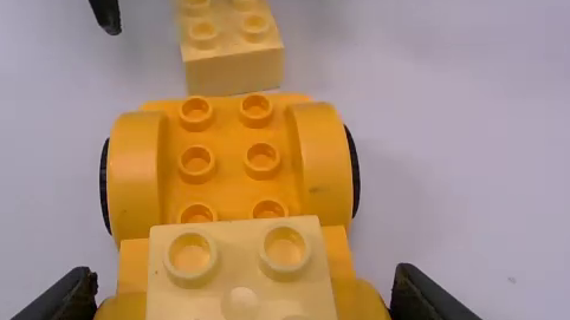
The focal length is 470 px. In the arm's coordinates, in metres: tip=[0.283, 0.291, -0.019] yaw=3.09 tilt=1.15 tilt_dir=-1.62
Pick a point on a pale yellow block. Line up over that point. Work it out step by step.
Pale yellow block: pixel (239, 304)
Spot straight below the gripper: (247, 294)
Error right in the image: about -0.002 m
Error up in the image: about -0.007 m
Image right, in the arm's axes = (cos(yaw), sin(yaw)) = (cos(3.09), sin(3.09)) = (-0.999, 0.052)
Image up, in the arm's axes = (-sin(yaw), cos(yaw)) = (-0.052, -0.999)
Move = error right * image right + error up * image up = -0.002 * (-0.999, 0.052) + (-0.007) * (-0.052, -0.999) = (0.002, 0.007) m
Goal = tip + move = (0.283, 0.291) + (0.002, 0.007) = (0.285, 0.298) m
Distance to move = sqrt(0.002^2 + 0.007^2) = 0.007 m
Lined up before the move (within 0.02 m)? 0.007 < 0.02, so yes
